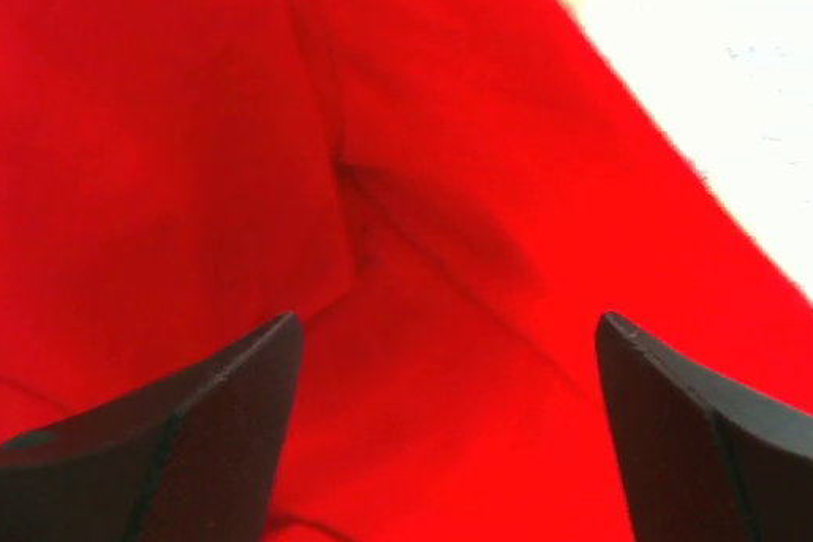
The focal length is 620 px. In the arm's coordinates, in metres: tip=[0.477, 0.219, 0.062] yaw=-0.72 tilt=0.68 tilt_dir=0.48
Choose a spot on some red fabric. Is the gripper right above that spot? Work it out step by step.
Red fabric: at (253, 89)
Spot straight below the gripper: (411, 278)
Error right in the picture ~ -0.040 m
Error up in the picture ~ 0.055 m
Picture right, in the arm's axes = (cos(yaw), sin(yaw)) = (cos(-0.72), sin(-0.72)) = (0.752, -0.659)
Picture up, in the arm's axes = (-sin(yaw), cos(yaw)) = (0.659, 0.752)
Move = error right * picture right + error up * picture up = -0.040 * (0.752, -0.659) + 0.055 * (0.659, 0.752) = (0.006, 0.068) m
New position = tip + move = (0.477, 0.219) + (0.006, 0.068) = (0.483, 0.287) m
Distance to move = sqrt(0.006**2 + 0.068**2) = 0.068 m
Lined up (within 0.02 m)? 0.068 >= 0.02, so no
